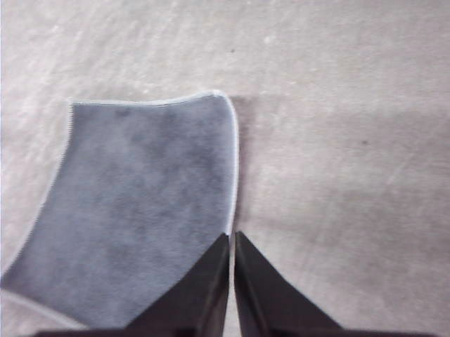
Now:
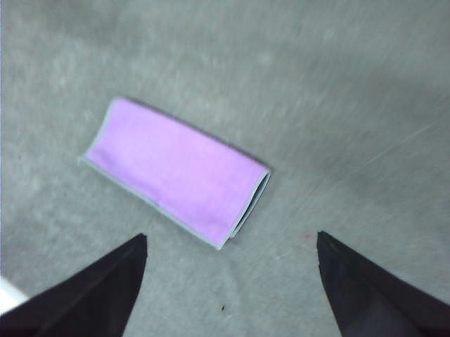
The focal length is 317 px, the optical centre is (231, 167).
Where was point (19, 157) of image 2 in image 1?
out of view
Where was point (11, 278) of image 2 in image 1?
out of view
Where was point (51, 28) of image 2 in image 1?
out of view
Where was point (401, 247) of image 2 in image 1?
out of view
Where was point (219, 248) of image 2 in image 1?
out of view
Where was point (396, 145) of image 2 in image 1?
[429, 143]
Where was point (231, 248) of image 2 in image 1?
out of view
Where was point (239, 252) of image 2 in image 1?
out of view
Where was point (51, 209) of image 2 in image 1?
out of view
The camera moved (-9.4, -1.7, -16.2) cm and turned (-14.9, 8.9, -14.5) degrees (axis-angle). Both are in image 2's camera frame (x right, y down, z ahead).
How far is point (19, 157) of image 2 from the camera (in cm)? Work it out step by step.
Same point in image 1: out of view, so can't triangulate
Estimated depth ~ 49.7 cm
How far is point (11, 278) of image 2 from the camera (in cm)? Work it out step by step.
Same point in image 1: out of view, so can't triangulate
Estimated depth ~ 45.1 cm
